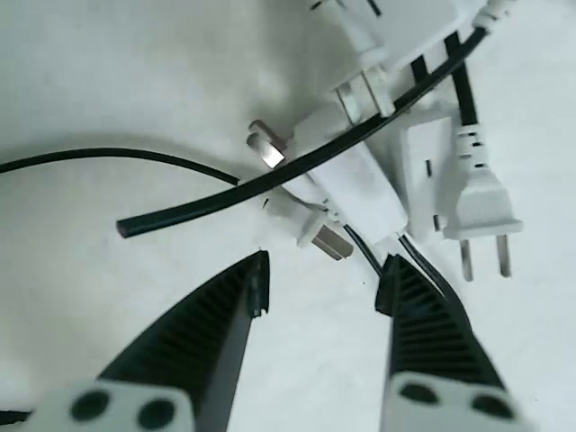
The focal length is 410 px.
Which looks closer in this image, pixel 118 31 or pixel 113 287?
pixel 118 31

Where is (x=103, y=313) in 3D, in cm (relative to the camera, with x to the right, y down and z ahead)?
(-8.6, 4.9, 19.8)

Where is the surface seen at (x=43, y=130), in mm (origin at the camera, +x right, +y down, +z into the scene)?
(-96, -32, 164)

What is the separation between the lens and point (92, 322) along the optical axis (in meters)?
0.200

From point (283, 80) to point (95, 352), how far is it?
161mm

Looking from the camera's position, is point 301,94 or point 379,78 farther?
point 301,94

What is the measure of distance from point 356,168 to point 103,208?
0.110 m

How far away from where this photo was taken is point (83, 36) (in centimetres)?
15.2

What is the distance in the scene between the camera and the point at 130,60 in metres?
0.155

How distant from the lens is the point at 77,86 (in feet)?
0.519

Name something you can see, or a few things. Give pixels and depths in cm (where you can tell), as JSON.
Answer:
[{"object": "plugs", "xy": [355, 189], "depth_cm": 14.8}, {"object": "cords", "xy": [189, 210]}]

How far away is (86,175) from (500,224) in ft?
0.531

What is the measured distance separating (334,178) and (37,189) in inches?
4.93

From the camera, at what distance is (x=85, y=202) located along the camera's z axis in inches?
6.95

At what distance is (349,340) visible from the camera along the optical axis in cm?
20.9

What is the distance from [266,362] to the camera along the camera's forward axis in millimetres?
213

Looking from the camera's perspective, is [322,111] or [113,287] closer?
[322,111]

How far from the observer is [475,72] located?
16.2 cm
